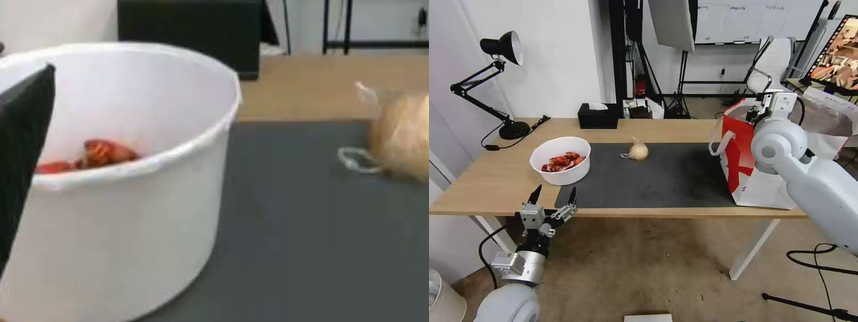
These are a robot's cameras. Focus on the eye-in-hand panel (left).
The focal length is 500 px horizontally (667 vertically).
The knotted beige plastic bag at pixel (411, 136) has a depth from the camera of 0.465 m.
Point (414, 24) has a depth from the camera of 3.125 m.
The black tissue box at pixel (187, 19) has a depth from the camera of 0.684 m.
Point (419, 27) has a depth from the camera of 3.135 m.
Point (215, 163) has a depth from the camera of 0.326 m.
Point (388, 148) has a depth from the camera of 0.476 m.
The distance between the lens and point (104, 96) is 0.462 m.
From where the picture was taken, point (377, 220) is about 0.425 m away.
